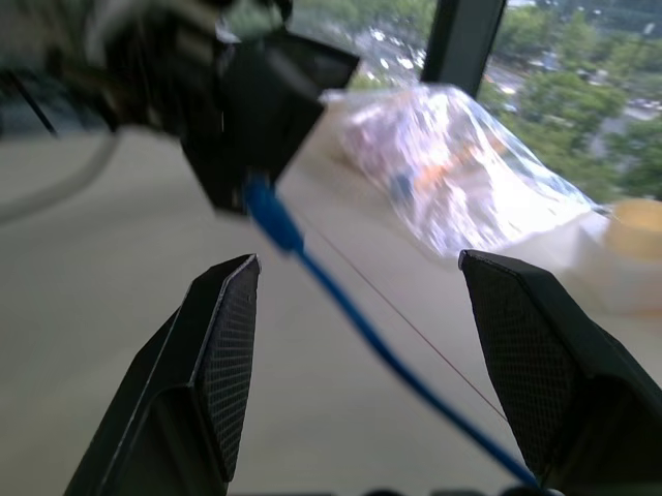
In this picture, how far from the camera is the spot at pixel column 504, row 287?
8.1 centimeters
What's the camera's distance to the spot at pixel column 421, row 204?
49.0 centimeters
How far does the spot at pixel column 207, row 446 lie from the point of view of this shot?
6.4 centimeters
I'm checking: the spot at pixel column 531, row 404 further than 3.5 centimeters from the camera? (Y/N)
Y
